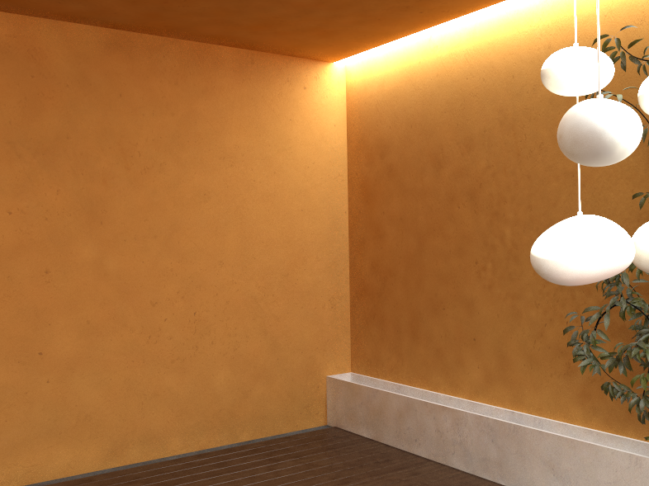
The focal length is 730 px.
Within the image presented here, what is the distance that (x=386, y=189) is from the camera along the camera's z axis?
5741 millimetres

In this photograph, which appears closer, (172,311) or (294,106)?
(172,311)

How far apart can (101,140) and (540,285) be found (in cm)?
306

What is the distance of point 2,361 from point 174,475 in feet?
4.27

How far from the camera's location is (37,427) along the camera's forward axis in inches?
190

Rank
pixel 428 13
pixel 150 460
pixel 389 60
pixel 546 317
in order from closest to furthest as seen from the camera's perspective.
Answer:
pixel 546 317 → pixel 428 13 → pixel 150 460 → pixel 389 60

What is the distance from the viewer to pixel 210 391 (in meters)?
5.49

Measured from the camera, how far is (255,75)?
5696 mm

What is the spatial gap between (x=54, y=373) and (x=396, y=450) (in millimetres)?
2379

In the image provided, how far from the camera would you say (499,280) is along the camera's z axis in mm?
4754

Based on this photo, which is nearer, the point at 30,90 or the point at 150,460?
the point at 30,90

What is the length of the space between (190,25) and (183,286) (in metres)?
1.83

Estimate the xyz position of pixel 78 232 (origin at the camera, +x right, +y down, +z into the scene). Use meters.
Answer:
(-1.63, -0.07, 4.97)

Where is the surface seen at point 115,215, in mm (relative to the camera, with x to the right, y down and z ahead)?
(-1431, -188, 5097)

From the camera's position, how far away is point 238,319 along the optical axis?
561 centimetres

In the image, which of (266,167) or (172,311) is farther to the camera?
(266,167)

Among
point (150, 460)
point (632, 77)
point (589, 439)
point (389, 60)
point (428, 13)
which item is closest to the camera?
point (632, 77)

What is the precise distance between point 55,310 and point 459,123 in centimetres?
298

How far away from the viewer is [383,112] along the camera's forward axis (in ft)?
18.9

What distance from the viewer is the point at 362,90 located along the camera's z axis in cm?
598

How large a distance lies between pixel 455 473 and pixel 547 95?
245 centimetres

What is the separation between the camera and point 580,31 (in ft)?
13.7

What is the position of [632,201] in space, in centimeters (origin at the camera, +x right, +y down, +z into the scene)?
(169, -23, 393)
